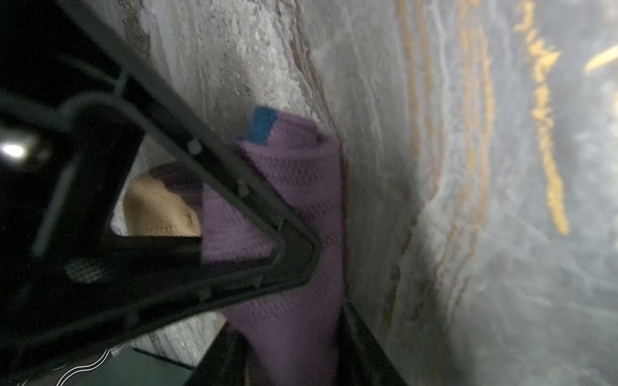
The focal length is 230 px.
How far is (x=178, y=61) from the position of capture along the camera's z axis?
109 millimetres

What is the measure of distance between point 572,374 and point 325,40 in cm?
11.2

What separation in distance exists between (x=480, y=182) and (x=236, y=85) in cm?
9.2

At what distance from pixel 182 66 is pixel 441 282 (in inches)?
5.43

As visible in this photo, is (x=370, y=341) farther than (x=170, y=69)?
No

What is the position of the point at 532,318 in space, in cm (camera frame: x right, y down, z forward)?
(6.1, 3.2, 6.9)

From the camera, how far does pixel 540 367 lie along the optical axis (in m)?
0.072

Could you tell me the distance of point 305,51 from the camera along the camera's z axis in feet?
0.251

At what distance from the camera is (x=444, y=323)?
8.3 centimetres

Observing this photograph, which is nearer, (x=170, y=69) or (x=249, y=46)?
(x=249, y=46)

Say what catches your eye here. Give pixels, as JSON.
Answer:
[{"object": "purple sock", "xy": [300, 162]}]

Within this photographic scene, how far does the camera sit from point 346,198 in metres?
0.086

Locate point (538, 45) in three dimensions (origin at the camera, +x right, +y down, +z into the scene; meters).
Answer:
(0.049, -0.030, 0.052)

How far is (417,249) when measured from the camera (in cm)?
7.9

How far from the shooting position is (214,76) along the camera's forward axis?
0.328 ft

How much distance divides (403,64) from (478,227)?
47mm

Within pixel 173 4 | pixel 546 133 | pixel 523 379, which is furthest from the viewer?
pixel 173 4

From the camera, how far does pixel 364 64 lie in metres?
0.069
